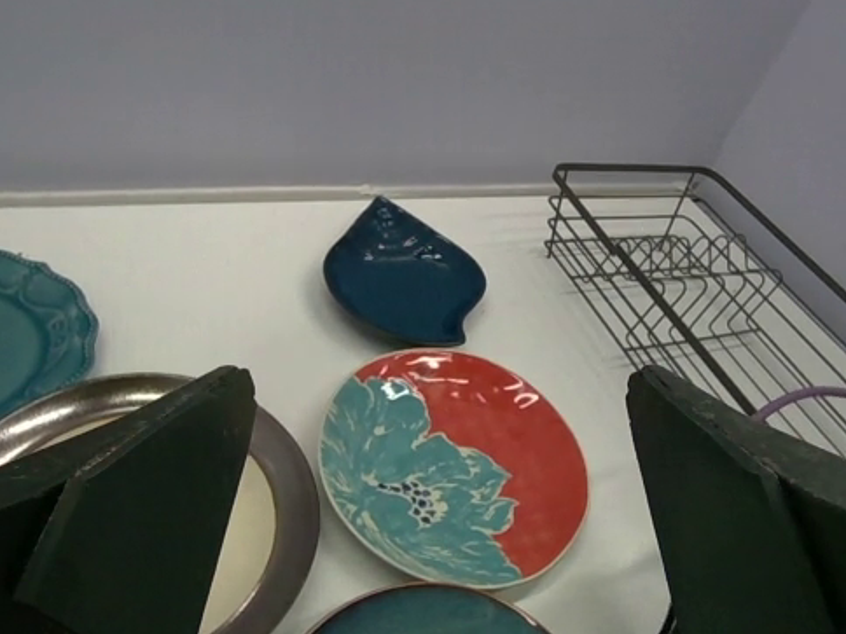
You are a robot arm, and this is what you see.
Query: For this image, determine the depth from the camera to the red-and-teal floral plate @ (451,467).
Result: The depth is 54 centimeters.
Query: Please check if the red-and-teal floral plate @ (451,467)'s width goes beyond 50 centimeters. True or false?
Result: False.
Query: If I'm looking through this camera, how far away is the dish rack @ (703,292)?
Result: 84 centimeters.
